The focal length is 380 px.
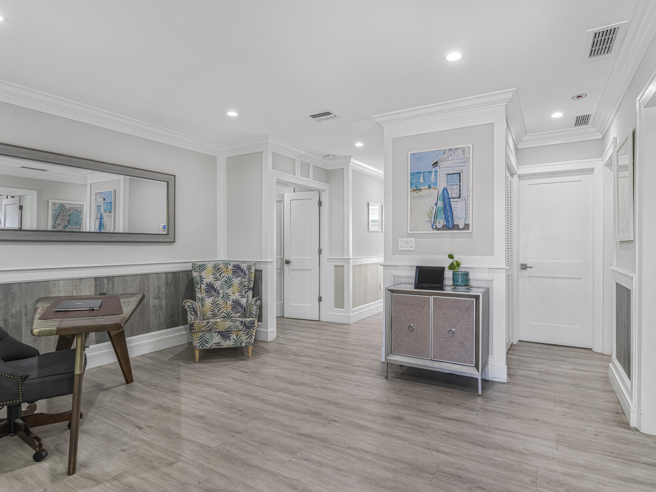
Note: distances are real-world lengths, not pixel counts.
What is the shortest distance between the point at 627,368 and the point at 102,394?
4.23m

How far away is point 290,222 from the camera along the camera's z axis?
21.7 ft

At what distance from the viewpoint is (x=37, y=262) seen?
11.5ft

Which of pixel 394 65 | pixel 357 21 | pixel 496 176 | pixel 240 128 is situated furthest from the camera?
pixel 240 128

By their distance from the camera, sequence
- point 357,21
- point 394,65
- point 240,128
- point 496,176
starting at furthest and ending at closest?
point 240,128 > point 496,176 > point 394,65 > point 357,21

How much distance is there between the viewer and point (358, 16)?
233 centimetres

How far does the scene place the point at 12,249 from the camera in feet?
11.0

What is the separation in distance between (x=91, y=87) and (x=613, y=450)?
4754mm

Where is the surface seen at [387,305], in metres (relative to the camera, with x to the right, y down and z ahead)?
(0.58, 0.59, 3.81)

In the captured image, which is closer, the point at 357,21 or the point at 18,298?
the point at 357,21

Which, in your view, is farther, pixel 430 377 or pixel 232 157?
pixel 232 157

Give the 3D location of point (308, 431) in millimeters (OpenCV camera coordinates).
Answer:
(-131, 1257, 2608)

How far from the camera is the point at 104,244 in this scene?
13.3 ft

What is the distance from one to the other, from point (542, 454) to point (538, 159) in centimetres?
370

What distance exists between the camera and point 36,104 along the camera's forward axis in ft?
11.3

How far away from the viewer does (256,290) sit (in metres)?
5.10

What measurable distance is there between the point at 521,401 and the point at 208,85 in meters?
3.73

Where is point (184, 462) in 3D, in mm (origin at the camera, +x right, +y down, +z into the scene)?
(-838, 1261, 2243)

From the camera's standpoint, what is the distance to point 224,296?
466 centimetres

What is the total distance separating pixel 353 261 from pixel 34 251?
4.11m

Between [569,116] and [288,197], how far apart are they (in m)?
4.15

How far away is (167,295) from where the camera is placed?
4.66m

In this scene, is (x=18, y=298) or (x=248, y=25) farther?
(x=18, y=298)
